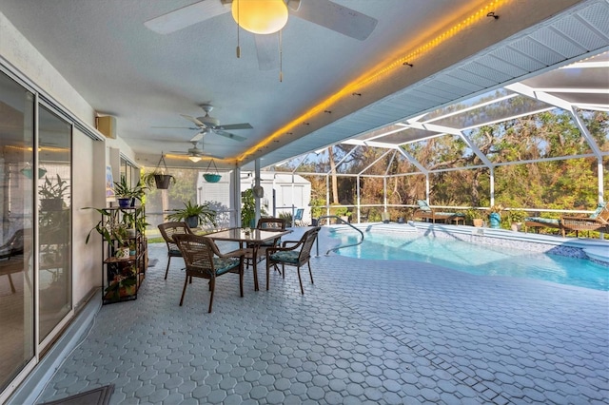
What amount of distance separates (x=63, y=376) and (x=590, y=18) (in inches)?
167

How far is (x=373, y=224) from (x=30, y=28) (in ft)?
34.8

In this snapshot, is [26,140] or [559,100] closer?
[26,140]

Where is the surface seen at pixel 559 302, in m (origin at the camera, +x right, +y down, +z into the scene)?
(3.00, 1.18, 3.24)

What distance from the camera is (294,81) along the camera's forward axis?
3.09 metres

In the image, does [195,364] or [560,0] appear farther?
[195,364]

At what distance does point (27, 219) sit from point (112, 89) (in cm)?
194

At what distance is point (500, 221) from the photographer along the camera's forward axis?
853cm

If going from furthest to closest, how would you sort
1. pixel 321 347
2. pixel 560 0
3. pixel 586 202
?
1. pixel 586 202
2. pixel 321 347
3. pixel 560 0

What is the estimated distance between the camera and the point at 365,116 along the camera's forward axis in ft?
12.0

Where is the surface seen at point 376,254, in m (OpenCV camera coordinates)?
(1.81, 1.31, 6.93)

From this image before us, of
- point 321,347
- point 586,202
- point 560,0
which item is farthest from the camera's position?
point 586,202

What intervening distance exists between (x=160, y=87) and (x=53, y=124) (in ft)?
3.62

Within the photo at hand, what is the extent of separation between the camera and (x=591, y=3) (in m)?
1.52

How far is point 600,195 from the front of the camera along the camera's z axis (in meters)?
6.52

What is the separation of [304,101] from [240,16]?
2.57 metres

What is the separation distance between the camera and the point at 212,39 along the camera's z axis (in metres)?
2.22

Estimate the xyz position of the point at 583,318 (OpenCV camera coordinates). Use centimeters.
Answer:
(286, 119, 281)

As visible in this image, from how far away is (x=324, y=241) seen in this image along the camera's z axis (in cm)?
801

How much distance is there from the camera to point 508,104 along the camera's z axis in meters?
5.93

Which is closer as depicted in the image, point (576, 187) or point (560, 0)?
point (560, 0)

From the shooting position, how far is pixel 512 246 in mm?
7434

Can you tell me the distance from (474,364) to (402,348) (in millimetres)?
514
